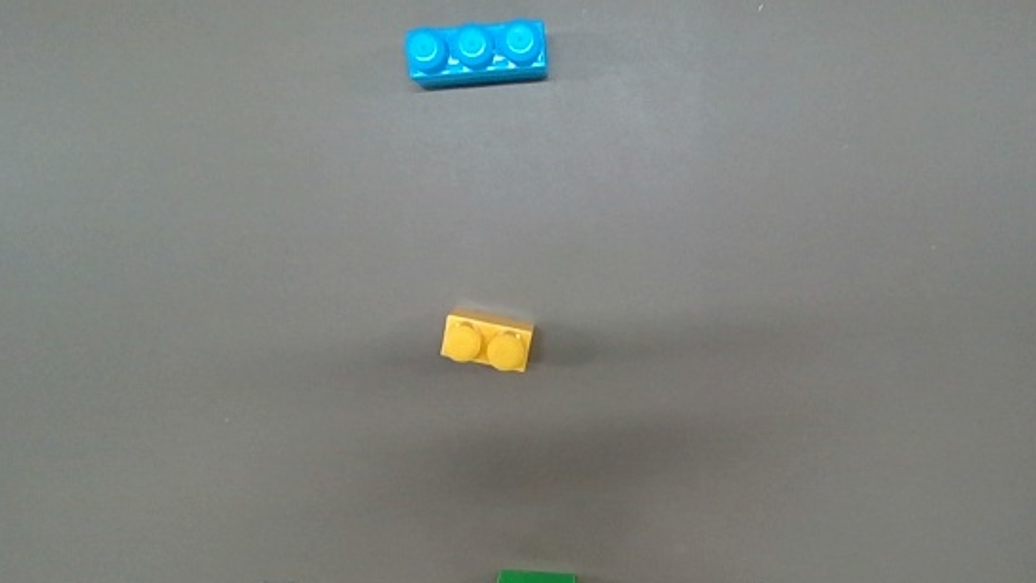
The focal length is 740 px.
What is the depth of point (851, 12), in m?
0.53
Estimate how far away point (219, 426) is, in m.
0.58
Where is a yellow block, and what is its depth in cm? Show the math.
Position in the image: (477, 337)
Edges: (444, 331), (527, 348)
Span in pixels = sqrt((527 - 444)**2 + (348 - 331)**2) = 85 px
Actual span ~ 6.1 cm
Depth = focal length * actual span / span in pixels = 740 * 6.1 / 85 = 53.1 cm
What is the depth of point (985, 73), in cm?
53.9
